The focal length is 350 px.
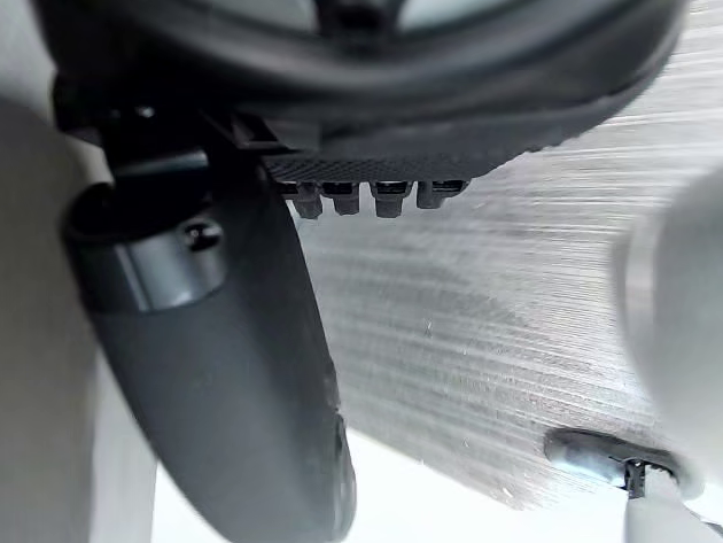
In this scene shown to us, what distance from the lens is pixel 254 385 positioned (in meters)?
0.055

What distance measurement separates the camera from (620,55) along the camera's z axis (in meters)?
0.048

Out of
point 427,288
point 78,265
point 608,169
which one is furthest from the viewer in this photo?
point 427,288

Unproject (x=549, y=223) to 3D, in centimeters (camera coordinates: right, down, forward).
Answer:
(29.5, -7.6, 54.6)

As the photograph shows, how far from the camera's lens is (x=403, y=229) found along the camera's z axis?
0.682m

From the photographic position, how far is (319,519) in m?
0.075

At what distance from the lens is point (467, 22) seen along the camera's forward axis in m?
0.041

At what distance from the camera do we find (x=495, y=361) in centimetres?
59.6

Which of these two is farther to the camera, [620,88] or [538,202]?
[538,202]

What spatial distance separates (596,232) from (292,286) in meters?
0.582

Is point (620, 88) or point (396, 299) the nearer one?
point (620, 88)

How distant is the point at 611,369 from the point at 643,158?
1.003 ft

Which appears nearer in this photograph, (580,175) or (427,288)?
(580,175)

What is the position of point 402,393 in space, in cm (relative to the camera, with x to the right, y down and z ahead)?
(8.1, 24.6, 69.4)

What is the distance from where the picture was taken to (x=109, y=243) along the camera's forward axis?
44mm

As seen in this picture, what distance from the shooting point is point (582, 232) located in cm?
52.2

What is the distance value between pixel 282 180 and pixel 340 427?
2.37 inches

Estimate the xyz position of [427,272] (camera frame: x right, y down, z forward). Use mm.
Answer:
(124, 2, 656)

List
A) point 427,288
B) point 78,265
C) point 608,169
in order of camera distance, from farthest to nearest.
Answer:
point 427,288, point 608,169, point 78,265

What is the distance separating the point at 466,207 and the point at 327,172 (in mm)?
578

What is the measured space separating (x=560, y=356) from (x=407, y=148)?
59.4 centimetres

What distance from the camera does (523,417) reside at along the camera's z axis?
575 millimetres

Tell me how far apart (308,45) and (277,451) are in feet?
0.208
